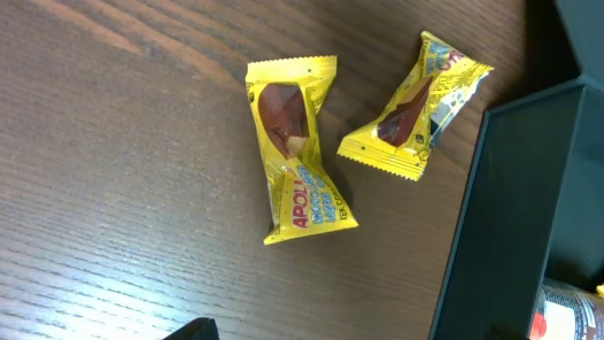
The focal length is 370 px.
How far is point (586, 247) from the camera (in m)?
0.303
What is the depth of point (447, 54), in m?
0.233
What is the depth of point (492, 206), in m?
0.243
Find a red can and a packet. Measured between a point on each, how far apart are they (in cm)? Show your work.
Red can: pixel (588, 329), depth ≈ 21.8 cm
Packet: pixel (287, 82), depth ≈ 21.2 cm
Difference across the image ≈ 22.7 cm
Depth difference = 21.8 - 21.2 = 0.6 cm
Distance = sqrt(difference across the image^2 + depth difference^2) = sqrt(22.7^2 + 0.6^2) = 22.7 cm
